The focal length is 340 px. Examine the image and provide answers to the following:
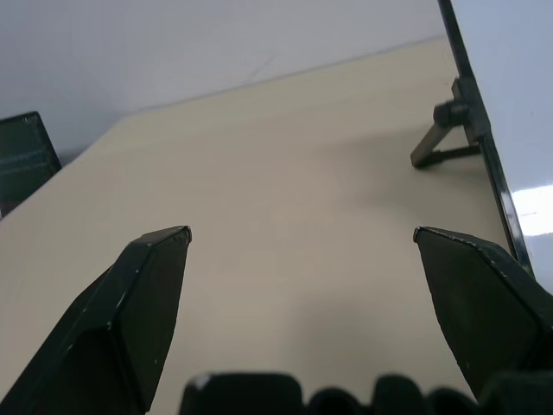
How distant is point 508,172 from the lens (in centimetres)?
15.6

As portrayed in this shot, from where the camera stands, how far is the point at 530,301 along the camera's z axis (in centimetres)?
6.2

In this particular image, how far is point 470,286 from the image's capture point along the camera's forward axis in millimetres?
75

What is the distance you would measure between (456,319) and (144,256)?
2.89 inches

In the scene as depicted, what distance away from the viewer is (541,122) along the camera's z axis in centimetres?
15.9

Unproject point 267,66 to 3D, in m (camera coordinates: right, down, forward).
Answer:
(-0.016, -0.259, 0.613)

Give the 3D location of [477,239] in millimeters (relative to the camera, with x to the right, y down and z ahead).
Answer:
(49, 7, 83)

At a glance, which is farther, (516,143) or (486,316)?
(516,143)

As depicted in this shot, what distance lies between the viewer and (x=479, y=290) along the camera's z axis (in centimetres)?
7.2

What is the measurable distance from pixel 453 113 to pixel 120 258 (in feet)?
0.537

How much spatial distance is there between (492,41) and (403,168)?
115 mm

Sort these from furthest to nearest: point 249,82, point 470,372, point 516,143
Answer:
point 249,82, point 516,143, point 470,372

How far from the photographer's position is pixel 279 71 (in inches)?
24.21

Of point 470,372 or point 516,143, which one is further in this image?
point 516,143

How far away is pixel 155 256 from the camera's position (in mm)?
75

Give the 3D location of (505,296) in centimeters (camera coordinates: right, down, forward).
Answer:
(4.5, 1.7, 6.5)

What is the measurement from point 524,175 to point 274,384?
157 millimetres

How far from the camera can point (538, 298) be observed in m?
0.063

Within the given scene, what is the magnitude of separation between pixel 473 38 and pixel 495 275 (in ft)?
0.532

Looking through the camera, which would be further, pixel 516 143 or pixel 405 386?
pixel 516 143

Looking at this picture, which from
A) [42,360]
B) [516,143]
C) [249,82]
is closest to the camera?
[42,360]

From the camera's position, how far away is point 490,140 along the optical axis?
0.160m

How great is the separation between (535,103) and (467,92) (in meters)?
0.031
